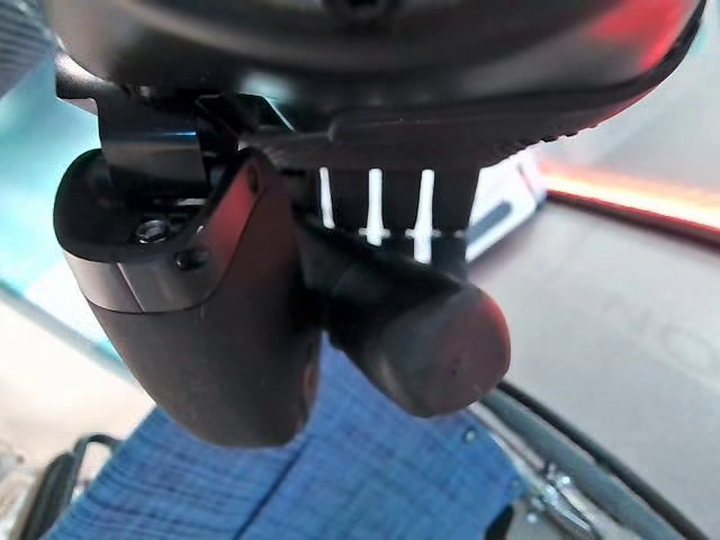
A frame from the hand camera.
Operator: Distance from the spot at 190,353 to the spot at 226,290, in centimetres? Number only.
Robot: 1.5
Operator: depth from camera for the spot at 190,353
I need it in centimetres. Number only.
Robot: 6.5
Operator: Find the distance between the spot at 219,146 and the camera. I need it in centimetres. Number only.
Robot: 6.1
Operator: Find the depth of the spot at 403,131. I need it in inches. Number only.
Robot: 2.4
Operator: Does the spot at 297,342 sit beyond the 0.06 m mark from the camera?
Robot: Yes.
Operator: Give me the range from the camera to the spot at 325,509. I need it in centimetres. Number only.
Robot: 21.7
